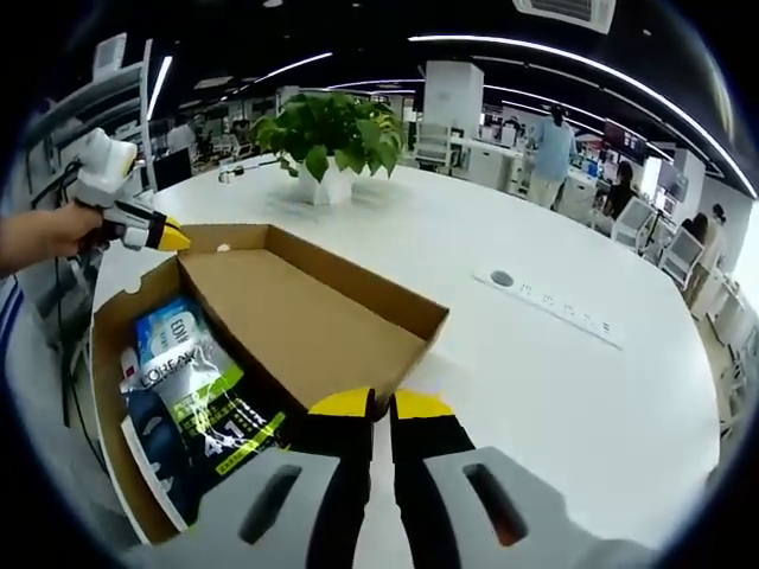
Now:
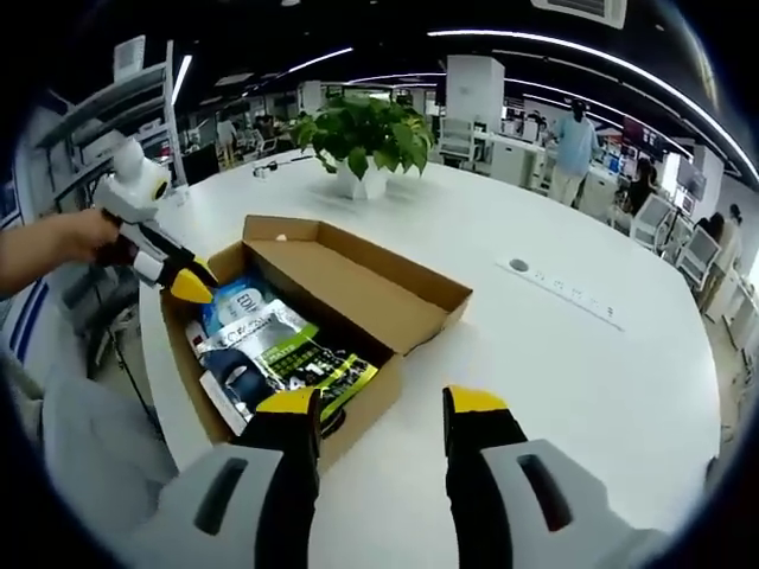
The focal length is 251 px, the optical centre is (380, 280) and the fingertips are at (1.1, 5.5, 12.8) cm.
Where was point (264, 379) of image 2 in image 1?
[178, 435]
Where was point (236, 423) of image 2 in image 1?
[154, 486]
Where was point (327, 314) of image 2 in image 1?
[246, 357]
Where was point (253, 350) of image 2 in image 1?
[170, 396]
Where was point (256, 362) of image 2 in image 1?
[172, 412]
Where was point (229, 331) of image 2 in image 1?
[151, 367]
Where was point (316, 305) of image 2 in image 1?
[236, 343]
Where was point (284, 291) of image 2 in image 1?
[212, 319]
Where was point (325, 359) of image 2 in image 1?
[247, 416]
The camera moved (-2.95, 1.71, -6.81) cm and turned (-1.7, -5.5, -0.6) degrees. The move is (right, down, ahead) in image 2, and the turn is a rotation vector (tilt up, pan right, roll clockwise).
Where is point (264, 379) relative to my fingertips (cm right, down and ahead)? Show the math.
Same point in image 1: (178, 435)
Lens distortion: too large to triangulate
Depth by eye ≈ 18.7 cm
Right of the camera ≈ -10.0 cm
Down from the camera ≈ 8.5 cm
From the fingertips = (right, down, depth) - fingertips = (-10.0, 8.5, 18.7) - (1.1, 5.5, 12.8) = (-11.1, 3.0, 5.9) cm
Between the fingers? no
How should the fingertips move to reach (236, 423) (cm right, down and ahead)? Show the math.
Same point in image 1: (154, 486)
Lens distortion: too large to triangulate
Depth by eye ≈ 15.3 cm
Right of the camera ≈ -11.7 cm
Down from the camera ≈ 11.6 cm
From the fingertips = (right, down, depth) - fingertips = (-11.7, 11.6, 15.3) - (1.1, 5.5, 12.8) = (-12.8, 6.1, 2.5) cm
Between the fingers? no
